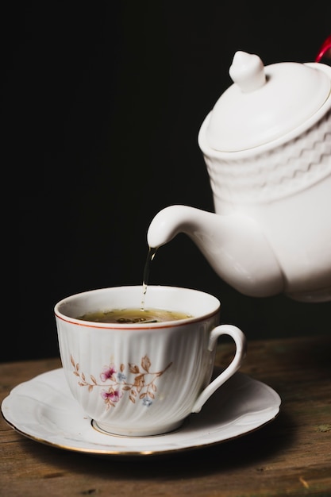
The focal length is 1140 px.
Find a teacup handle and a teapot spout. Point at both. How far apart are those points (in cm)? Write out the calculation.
Teacup handle: at (231, 366), depth ≈ 60.4 cm
Teapot spout: at (223, 247), depth ≈ 64.0 cm
Difference across the image ≈ 6.3 cm
Depth difference = 64.0 - 60.4 = 3.6 cm
Straight-line distance = √(difference across the image² + depth difference²) = √(6.3² + 3.6²) = 7.3 cm
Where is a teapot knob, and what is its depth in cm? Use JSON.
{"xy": [248, 71], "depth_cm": 63.4}
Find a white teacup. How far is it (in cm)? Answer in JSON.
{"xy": [142, 357], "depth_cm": 58.2}
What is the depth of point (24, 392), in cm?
66.0
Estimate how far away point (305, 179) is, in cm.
62.6
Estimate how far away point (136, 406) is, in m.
0.591
